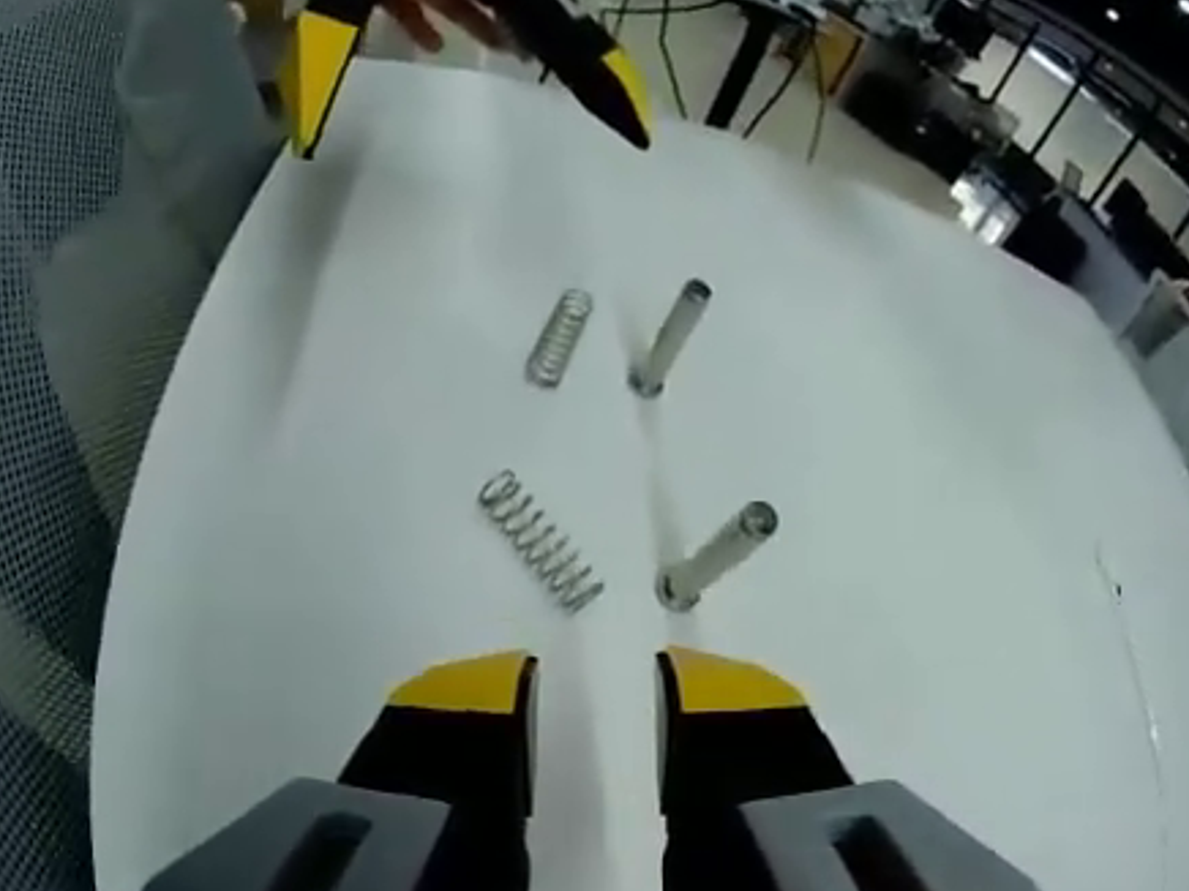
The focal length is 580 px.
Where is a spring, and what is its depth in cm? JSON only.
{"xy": [538, 535], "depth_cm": 19.6}
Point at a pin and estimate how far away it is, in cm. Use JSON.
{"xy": [721, 557], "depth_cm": 16.6}
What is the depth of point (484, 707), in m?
0.083
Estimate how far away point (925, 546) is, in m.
0.248
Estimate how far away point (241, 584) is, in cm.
15.3
